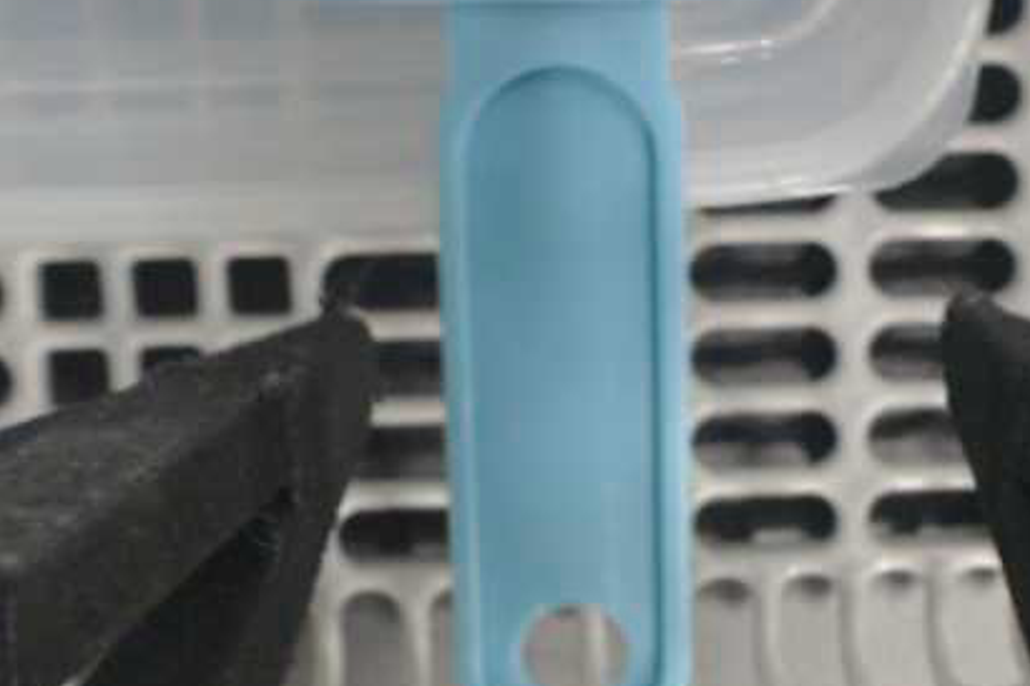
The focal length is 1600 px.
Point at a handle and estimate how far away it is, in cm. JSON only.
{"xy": [561, 116], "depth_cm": 16.3}
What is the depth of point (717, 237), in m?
0.253
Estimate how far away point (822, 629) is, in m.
0.266
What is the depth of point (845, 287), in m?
0.255
